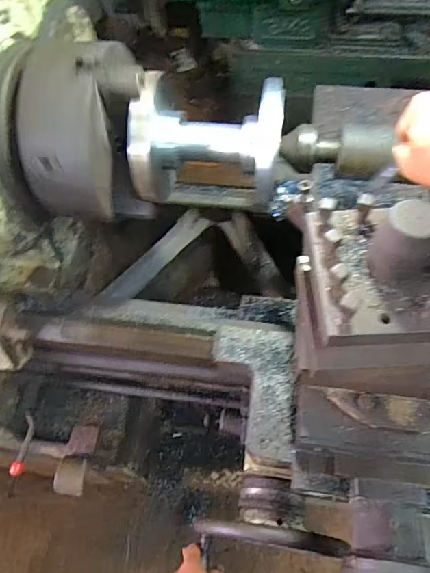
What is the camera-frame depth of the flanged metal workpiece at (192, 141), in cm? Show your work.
Edge pixels: (126, 141), (281, 141)
Actual size across the line of sight: about 19.6 cm
Size in the image = 281 - 126 = 155 px
Focal length: about 440 px
Depth = focal length * actual size / size in the image = 440 * 19.6 / 155 = 55.6 cm
